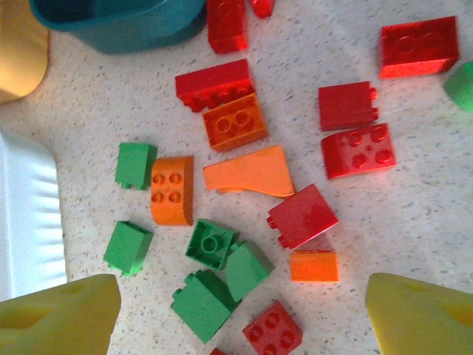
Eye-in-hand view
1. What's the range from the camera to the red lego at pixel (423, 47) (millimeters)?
I'd say 200 millimetres.
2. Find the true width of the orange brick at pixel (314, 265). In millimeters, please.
Probably around 20 millimetres.
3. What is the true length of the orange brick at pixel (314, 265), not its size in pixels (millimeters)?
Around 31 millimetres, longest side.
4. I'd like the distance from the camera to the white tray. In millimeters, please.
It's about 249 millimetres away.
